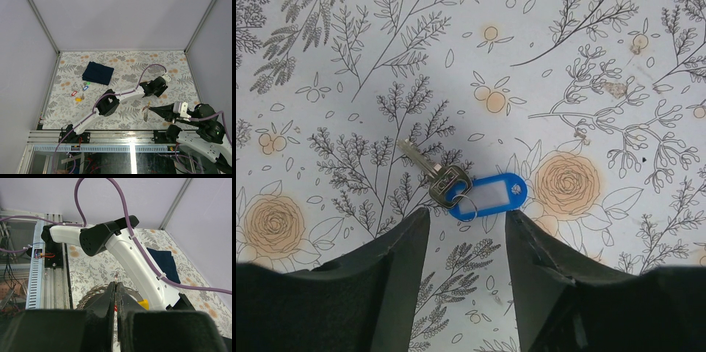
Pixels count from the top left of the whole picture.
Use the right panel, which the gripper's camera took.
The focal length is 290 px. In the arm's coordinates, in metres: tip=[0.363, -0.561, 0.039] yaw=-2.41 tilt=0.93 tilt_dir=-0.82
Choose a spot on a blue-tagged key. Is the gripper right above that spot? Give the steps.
Blue-tagged key: at (484, 196)
Spot straight below the gripper: (466, 212)
Gap right in the image ≈ 0.010 m
Gap up in the image ≈ 0.010 m
Image right, in the arm's axes = (cos(yaw), sin(yaw)) = (cos(-2.41), sin(-2.41)) = (-0.744, -0.668)
Image up, in the arm's axes = (-sin(yaw), cos(yaw)) = (0.668, -0.744)
Move = gap right * image right + gap up * image up = 0.010 * (-0.744, -0.668) + 0.010 * (0.668, -0.744) = (-0.001, -0.014) m
New position = tip + move = (0.363, -0.561) + (-0.001, -0.014) = (0.362, -0.575) m
Length of the move = sqrt((-0.001)^2 + (-0.014)^2) = 0.014 m
Lined up (within 0.02 m)? 0.014 < 0.02, so yes
